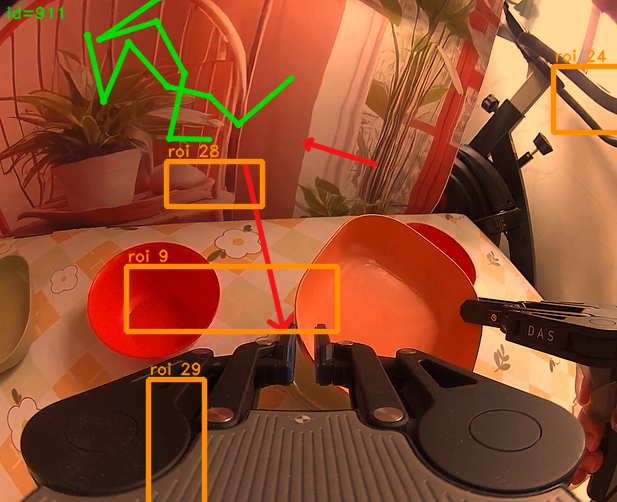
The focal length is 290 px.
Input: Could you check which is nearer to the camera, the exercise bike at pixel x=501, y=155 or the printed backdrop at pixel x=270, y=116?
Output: the printed backdrop
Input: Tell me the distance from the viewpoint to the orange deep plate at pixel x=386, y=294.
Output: 0.216 metres
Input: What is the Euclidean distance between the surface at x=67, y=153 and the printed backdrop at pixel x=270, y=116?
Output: 0.302 metres
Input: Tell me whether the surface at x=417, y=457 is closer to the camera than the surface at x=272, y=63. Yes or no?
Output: yes
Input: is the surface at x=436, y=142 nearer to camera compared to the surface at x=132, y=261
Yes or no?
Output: no
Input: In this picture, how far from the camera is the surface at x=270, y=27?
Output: 0.274 metres
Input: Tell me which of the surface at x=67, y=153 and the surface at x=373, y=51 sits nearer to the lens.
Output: the surface at x=67, y=153
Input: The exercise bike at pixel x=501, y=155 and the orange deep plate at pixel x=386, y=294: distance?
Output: 0.640 metres
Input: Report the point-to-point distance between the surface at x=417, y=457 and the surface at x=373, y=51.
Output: 0.487 metres
